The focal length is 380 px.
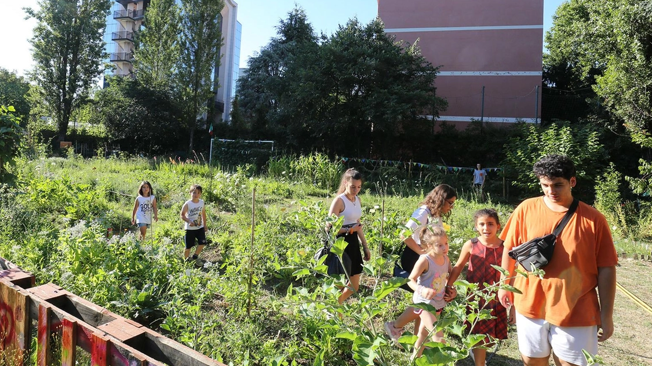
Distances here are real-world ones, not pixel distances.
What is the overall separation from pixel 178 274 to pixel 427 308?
2748 mm

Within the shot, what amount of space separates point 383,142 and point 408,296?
1505cm

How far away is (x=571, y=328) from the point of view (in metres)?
2.11

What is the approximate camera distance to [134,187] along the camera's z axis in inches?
357

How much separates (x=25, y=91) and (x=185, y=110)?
12423 millimetres

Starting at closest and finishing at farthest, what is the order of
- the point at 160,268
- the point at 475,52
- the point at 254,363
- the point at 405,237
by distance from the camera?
the point at 405,237, the point at 254,363, the point at 160,268, the point at 475,52

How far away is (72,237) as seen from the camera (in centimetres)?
364

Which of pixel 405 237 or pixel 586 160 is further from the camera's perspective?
pixel 586 160

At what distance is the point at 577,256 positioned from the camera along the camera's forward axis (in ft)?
6.94

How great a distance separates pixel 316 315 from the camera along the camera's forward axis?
1.59 metres

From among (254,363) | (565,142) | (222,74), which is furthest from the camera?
(222,74)

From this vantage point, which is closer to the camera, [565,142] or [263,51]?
[565,142]

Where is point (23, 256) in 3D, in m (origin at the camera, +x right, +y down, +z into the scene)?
(-2.71, 0.66, 3.43)

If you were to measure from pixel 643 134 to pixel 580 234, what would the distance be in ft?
38.5

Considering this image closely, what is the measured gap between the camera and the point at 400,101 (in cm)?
1595

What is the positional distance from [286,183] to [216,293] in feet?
24.9

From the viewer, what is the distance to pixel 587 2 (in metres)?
17.0

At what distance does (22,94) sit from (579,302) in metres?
32.0

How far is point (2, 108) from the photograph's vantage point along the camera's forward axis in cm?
505

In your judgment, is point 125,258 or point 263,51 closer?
point 125,258

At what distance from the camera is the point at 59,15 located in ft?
78.4

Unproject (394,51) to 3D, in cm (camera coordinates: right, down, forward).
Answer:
(301, -578, 1690)

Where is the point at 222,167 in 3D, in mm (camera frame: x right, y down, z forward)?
(-4276, -652, 15832)
